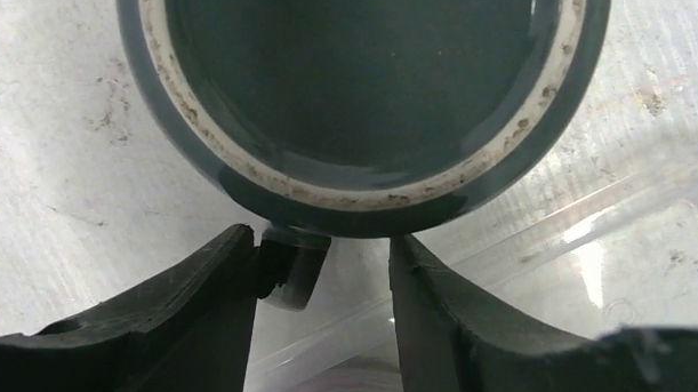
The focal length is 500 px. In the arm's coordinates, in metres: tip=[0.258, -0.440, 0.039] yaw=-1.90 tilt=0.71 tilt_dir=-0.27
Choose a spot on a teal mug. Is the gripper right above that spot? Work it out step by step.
Teal mug: at (362, 38)
Going straight down, the gripper lands at: (320, 238)
Error right in the image ≈ 0.012 m
Error up in the image ≈ 0.052 m
Image right, in the arm's axes = (cos(yaw), sin(yaw)) = (cos(-1.90), sin(-1.90)) = (-0.323, -0.946)
Image up, in the arm's axes = (-sin(yaw), cos(yaw)) = (0.946, -0.323)
Move = error right * image right + error up * image up = 0.012 * (-0.323, -0.946) + 0.052 * (0.946, -0.323) = (0.045, -0.028) m
Target = tip + move = (0.258, -0.440) + (0.045, -0.028) = (0.303, -0.468) m
Length of the move = sqrt(0.045^2 + (-0.028)^2) = 0.053 m
Lined up (within 0.02 m)? 0.053 >= 0.02, so no
